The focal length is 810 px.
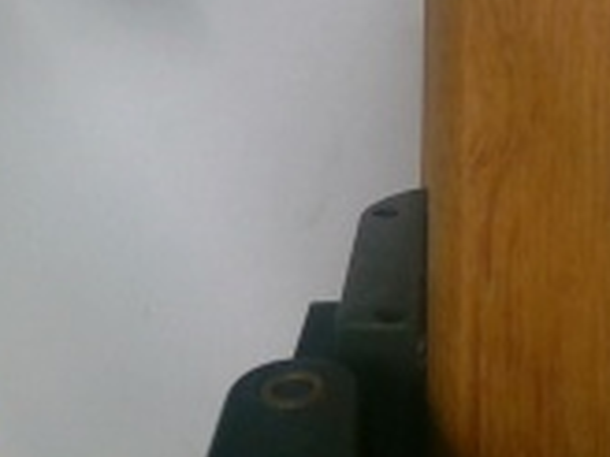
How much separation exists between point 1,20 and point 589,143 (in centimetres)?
21.9

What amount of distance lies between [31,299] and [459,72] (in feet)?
0.64

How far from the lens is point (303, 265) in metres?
0.22

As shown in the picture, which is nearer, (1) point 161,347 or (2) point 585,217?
(2) point 585,217

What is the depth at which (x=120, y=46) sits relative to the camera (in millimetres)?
236

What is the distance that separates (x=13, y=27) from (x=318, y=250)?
0.365 feet

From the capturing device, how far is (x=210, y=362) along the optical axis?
22.3 cm

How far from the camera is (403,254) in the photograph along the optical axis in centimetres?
9.3

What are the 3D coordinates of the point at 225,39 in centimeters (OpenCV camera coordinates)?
(-2.1, -5.3, 22.8)

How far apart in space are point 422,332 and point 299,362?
0.47 inches

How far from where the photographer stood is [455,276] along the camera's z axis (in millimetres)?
69

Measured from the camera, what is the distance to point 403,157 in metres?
0.21

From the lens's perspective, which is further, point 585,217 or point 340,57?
point 340,57

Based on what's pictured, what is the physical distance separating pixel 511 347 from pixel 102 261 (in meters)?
0.18

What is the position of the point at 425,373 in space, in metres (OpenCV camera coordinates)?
(0.012, 0.014, 0.076)

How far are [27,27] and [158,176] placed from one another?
0.06 metres

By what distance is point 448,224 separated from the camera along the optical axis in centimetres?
7.0

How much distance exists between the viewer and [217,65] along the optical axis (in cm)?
22.8

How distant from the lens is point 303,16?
22.2 centimetres

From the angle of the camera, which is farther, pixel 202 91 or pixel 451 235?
pixel 202 91

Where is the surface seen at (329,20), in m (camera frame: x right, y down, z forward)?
(0.007, -0.057, 0.220)
